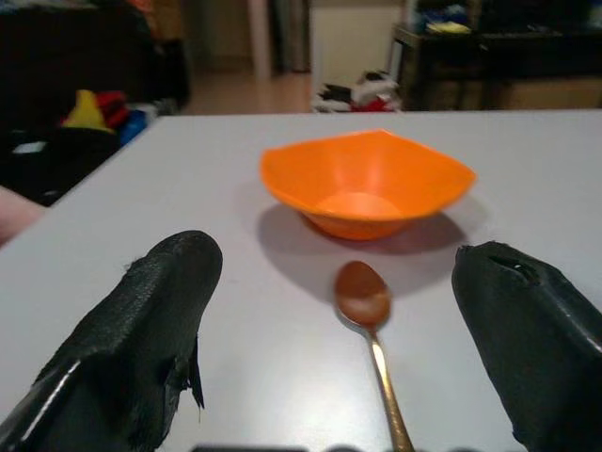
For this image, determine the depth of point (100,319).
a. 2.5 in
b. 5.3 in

a

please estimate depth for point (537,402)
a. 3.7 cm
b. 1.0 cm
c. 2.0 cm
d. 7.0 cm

d

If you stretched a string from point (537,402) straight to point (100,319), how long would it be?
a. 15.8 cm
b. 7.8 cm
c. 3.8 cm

b

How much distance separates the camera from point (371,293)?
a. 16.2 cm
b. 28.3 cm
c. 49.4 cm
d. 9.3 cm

b

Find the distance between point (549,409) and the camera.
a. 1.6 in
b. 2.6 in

b

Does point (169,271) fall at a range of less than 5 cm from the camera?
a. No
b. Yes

a

